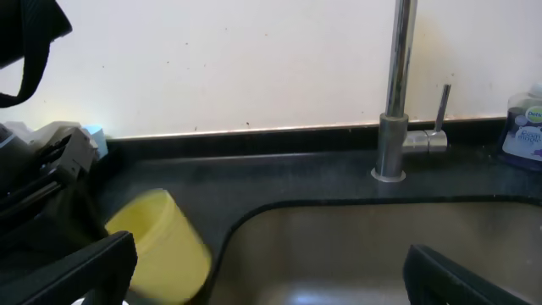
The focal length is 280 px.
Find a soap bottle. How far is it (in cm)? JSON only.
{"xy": [520, 142], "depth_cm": 39.1}
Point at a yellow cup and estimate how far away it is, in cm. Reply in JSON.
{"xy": [174, 257], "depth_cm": 21.5}
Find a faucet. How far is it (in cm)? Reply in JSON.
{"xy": [398, 141], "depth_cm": 37.1}
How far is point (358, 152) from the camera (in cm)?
47.4
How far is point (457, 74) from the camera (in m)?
0.437
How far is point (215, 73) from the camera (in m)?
0.462
